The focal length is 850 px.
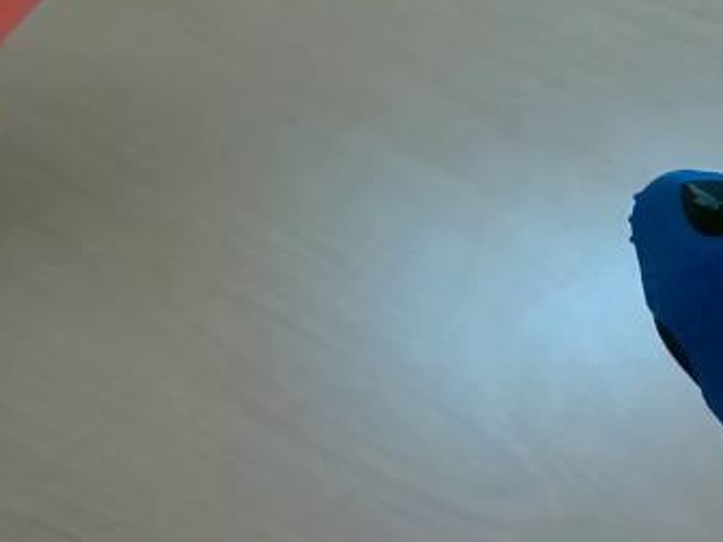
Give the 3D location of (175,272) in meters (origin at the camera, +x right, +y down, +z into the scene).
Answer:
(-0.064, 0.000, 0.293)

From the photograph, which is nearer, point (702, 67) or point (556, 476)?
point (556, 476)

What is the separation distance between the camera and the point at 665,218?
0.326 ft

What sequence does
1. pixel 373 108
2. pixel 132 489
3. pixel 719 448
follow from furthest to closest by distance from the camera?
pixel 373 108 → pixel 719 448 → pixel 132 489

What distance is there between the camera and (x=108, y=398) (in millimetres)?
277

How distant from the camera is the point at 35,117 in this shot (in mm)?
306

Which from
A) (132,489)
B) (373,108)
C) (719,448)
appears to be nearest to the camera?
(132,489)

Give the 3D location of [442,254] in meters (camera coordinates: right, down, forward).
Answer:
(0.029, -0.006, 0.306)

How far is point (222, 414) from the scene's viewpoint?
0.917 ft

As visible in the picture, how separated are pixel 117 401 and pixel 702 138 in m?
0.244

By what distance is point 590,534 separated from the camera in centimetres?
28.0

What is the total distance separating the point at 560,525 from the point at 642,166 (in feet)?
0.459

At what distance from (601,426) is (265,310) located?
12.1 centimetres

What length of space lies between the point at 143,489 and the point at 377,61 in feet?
0.587

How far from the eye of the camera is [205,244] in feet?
0.976

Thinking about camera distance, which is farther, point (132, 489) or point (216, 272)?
point (216, 272)

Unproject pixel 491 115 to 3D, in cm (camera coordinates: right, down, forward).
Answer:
(5.1, -6.2, 32.8)

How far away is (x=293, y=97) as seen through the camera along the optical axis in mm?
321

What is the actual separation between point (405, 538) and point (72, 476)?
0.105m

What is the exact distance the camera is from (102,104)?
0.311m

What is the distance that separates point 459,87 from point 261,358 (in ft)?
0.435

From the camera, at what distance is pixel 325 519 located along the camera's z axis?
0.894 ft

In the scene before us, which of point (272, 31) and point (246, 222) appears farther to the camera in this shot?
point (272, 31)
